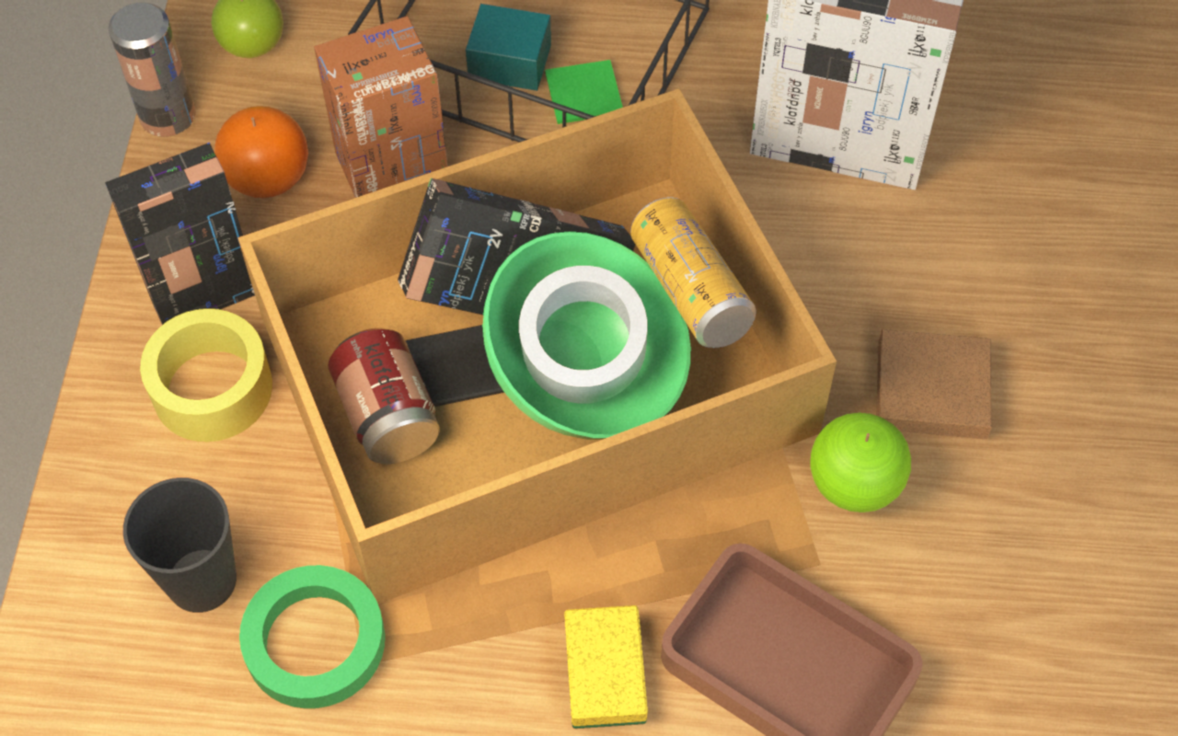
Estimate depth: the jar at (x=384, y=396).
(a) 1.6 feet
(b) 4.8 feet
(c) 2.7 feet
-> b
Please report the distance between the lens and the surface at (x=748, y=304).
(a) 4.7 feet
(b) 13.2 feet
(c) 22.3 feet
(d) 7.9 feet
-> a
Where along the depth axis is the can at (x=692, y=272), counting from the camera?
(a) 4.7 feet
(b) 9.3 feet
-> a
Using depth, how far is the can at (x=692, y=272) from the jar at (x=384, y=396)?
(a) 0.9 feet
(b) 1.7 feet
-> a
Checking: how far is the sponge at (x=606, y=667) from my camera right now?
(a) 12.7 feet
(b) 21.2 feet
(c) 4.6 feet
(d) 7.6 feet
-> c
Distance of the sponge at (x=606, y=667) relative to the surface at (x=457, y=447)?
(a) 0.4 feet
(b) 1.5 feet
(c) 2.8 feet
(d) 0.8 feet
-> d
